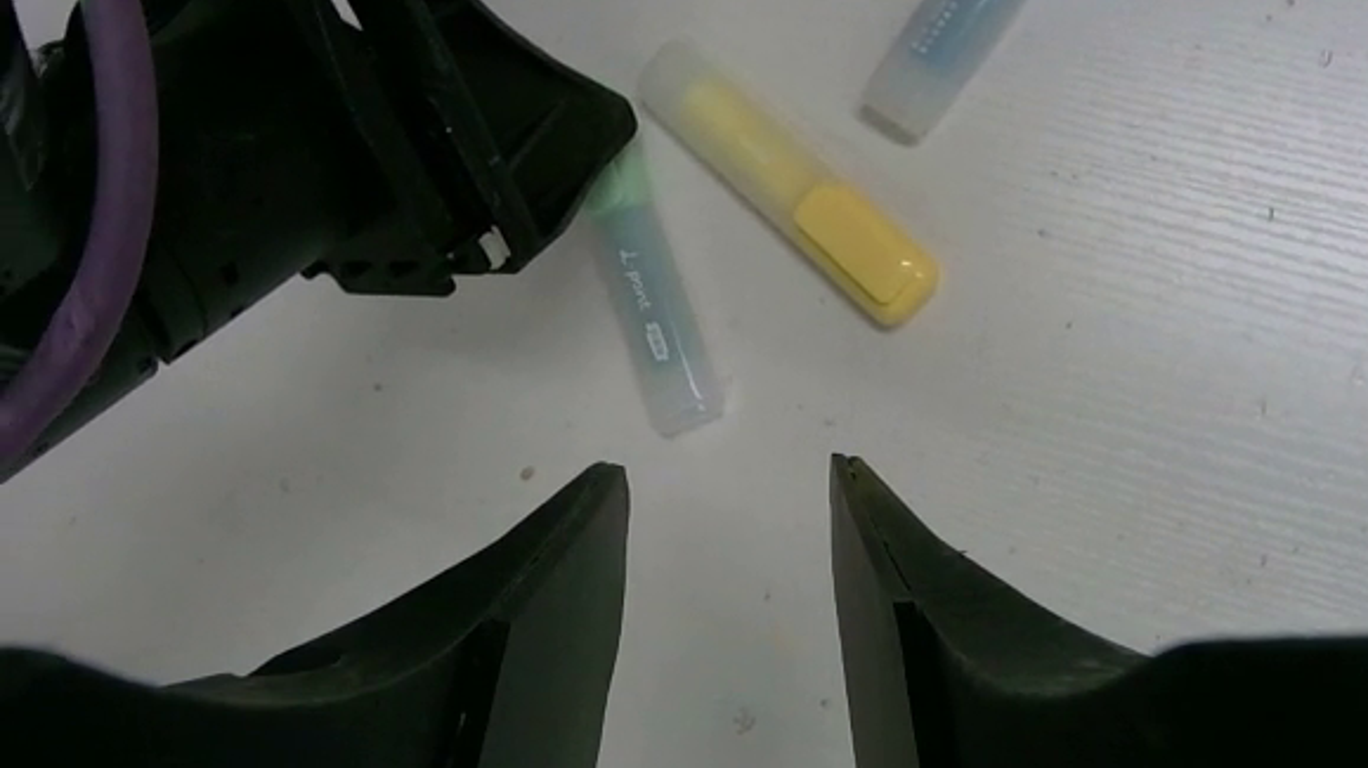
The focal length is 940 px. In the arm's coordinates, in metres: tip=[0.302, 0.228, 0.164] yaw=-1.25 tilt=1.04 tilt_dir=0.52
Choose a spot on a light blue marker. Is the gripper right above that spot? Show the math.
Light blue marker: at (679, 386)
Where the gripper would land: (894, 482)
Offset right in the image ~ -0.068 m
Offset up in the image ~ 0.032 m
Image right, in the arm's axes = (cos(yaw), sin(yaw)) = (cos(-1.25), sin(-1.25)) = (0.315, -0.949)
Image up, in the arm's axes = (-sin(yaw), cos(yaw)) = (0.949, 0.315)
Move = offset right * image right + offset up * image up = -0.068 * (0.315, -0.949) + 0.032 * (0.949, 0.315) = (0.009, 0.075) m
Target = tip + move = (0.302, 0.228) + (0.009, 0.075) = (0.311, 0.303) m
Distance to move = sqrt(0.009**2 + 0.075**2) = 0.076 m
Lined up (within 0.02 m)? 0.076 >= 0.02, so no
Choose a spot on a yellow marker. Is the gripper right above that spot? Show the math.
Yellow marker: at (884, 270)
Where the gripper would land: (894, 482)
Offset right in the image ~ 0.002 m
Offset up in the image ~ 0.061 m
Image right, in the arm's axes = (cos(yaw), sin(yaw)) = (cos(-1.25), sin(-1.25)) = (0.315, -0.949)
Image up, in the arm's axes = (-sin(yaw), cos(yaw)) = (0.949, 0.315)
Move = offset right * image right + offset up * image up = 0.002 * (0.315, -0.949) + 0.061 * (0.949, 0.315) = (0.059, 0.017) m
Target = tip + move = (0.302, 0.228) + (0.059, 0.017) = (0.361, 0.245) m
Distance to move = sqrt(0.059**2 + 0.017**2) = 0.061 m
Lined up (within 0.02 m)? 0.061 >= 0.02, so no
